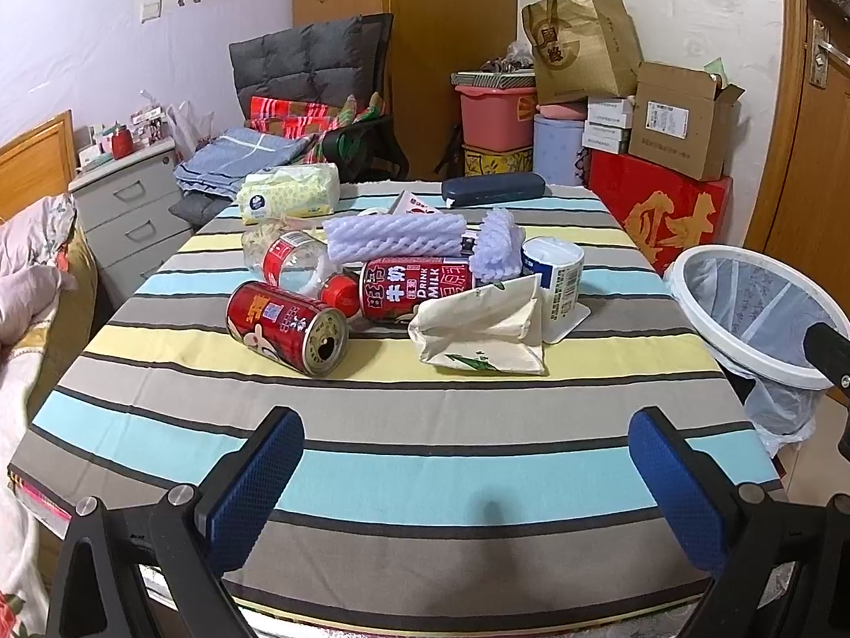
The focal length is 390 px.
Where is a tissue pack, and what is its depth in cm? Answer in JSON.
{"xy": [291, 193], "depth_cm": 45.1}
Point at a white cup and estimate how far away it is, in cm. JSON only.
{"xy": [556, 276], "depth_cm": 26.5}
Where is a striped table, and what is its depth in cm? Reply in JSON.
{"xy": [409, 423], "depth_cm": 22.0}
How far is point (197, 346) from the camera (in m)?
0.263
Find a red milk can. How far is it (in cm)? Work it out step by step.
Location: (416, 289)
Endpoints: (359, 291), (472, 284)
Size in the image = √((472 - 359)² + (291 - 284)²) = 113 px
Real size ≈ 8.0 cm
Depth = focal length × real size / size in the image = 390 × 8.0 / 113 = 27.6 cm
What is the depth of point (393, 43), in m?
0.912
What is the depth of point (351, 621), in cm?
12.0
